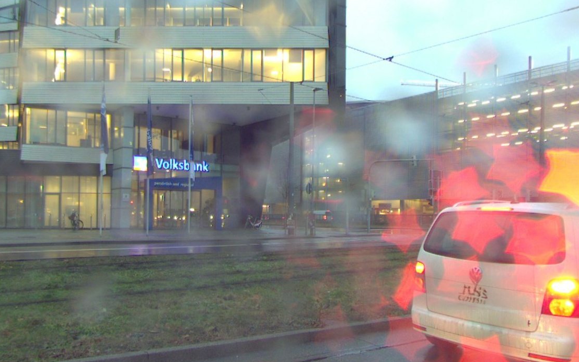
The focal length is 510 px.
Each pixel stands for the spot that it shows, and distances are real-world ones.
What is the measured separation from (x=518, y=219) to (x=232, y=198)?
3854 centimetres

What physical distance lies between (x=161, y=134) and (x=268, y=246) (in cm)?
2714

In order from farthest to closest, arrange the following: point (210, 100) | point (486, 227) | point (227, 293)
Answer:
point (210, 100) > point (227, 293) > point (486, 227)

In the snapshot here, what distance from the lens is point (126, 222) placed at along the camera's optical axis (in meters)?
34.8

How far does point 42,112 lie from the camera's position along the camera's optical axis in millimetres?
34035

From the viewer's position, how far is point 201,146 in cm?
4633

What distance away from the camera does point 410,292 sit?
559 centimetres

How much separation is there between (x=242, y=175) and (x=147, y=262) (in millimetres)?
30208

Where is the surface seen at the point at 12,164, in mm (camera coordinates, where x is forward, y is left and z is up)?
(35075, 20176, 1213)

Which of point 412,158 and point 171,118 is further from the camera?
point 412,158

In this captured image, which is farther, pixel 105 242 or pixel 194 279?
pixel 105 242

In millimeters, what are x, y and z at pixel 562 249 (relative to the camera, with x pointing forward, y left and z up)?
(4713, -2261, -567)

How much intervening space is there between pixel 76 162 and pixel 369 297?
32513 millimetres

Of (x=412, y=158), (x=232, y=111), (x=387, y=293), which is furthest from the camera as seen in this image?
(x=412, y=158)

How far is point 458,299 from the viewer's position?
508 cm

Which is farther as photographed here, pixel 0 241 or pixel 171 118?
pixel 171 118

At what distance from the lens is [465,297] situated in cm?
506

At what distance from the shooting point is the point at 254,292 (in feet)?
26.8

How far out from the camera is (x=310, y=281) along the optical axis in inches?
374

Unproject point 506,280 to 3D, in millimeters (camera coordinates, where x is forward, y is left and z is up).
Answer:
(4904, -1903, -855)

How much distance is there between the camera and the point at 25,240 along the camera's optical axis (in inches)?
700

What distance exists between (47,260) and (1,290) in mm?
5280

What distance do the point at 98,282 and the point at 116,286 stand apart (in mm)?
676
